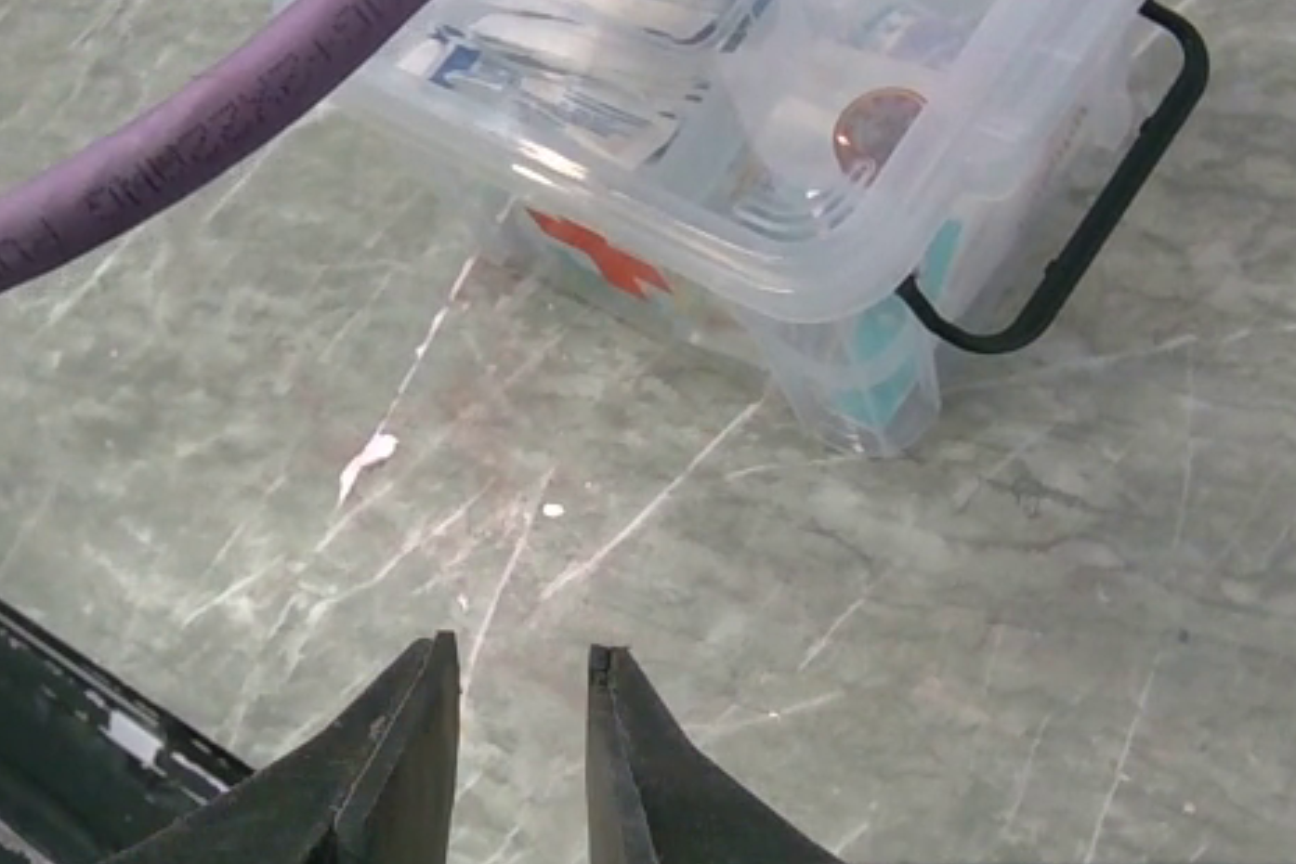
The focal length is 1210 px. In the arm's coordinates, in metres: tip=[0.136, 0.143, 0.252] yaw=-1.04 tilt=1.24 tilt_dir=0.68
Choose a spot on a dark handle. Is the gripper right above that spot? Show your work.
Dark handle: at (1169, 118)
Spot straight below the gripper: (858, 823)
Gap right in the picture ≈ 0.107 m
Gap up in the picture ≈ 0.173 m
Picture right, in the arm's axes = (cos(yaw), sin(yaw)) = (cos(-1.04), sin(-1.04)) = (0.506, -0.862)
Picture up, in the arm's axes = (-sin(yaw), cos(yaw)) = (0.862, 0.506)
Move = gap right × picture right + gap up × picture up = 0.107 × (0.506, -0.862) + 0.173 × (0.862, 0.506) = (0.203, -0.005) m
New position = tip + move = (0.136, 0.143) + (0.203, -0.005) = (0.339, 0.138) m
Length of the move = √(0.203² + (-0.005)²) = 0.203 m
Lined up (within 0.02 m)? 0.203 ≥ 0.02, so no
